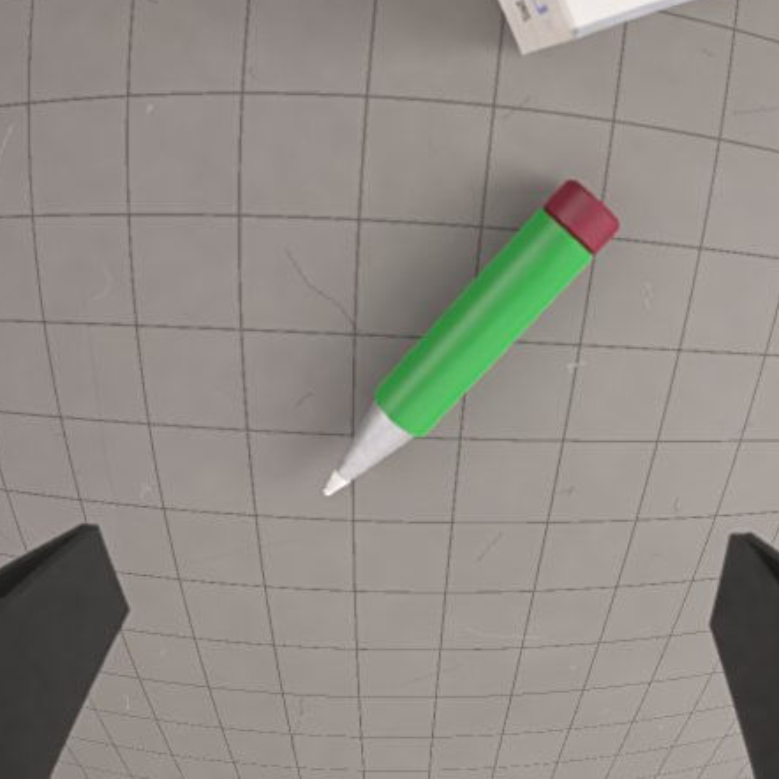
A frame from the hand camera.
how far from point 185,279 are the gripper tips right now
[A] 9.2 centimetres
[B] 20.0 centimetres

A

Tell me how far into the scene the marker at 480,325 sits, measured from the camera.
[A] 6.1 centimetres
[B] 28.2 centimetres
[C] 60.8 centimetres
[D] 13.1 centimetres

D

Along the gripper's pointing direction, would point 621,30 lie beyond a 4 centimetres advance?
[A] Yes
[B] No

A

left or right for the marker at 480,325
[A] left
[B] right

B

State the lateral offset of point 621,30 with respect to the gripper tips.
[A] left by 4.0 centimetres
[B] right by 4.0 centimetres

B

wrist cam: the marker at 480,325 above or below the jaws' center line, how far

up by 1.8 centimetres

